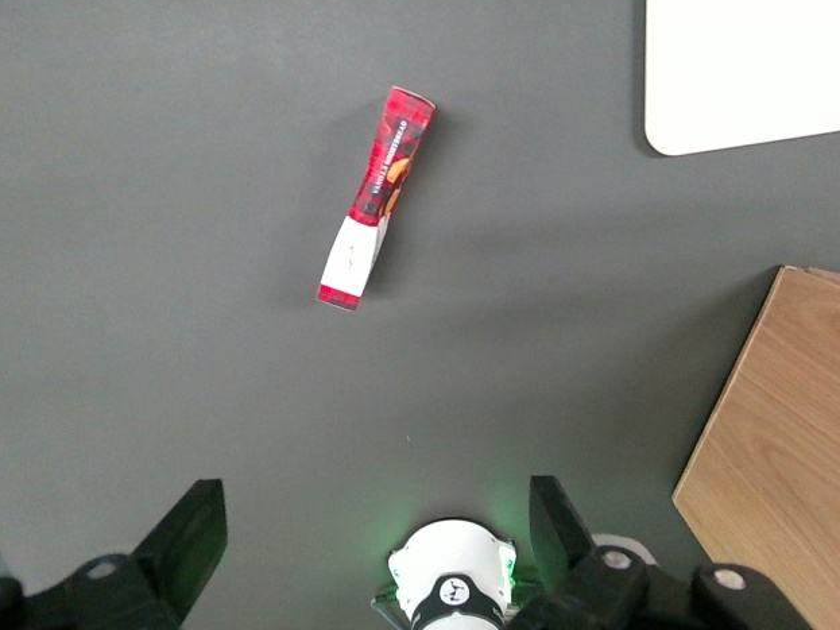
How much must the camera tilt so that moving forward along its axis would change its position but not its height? 68 deg
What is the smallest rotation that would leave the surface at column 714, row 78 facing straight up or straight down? 1 deg
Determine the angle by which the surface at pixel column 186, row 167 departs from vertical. 90 deg
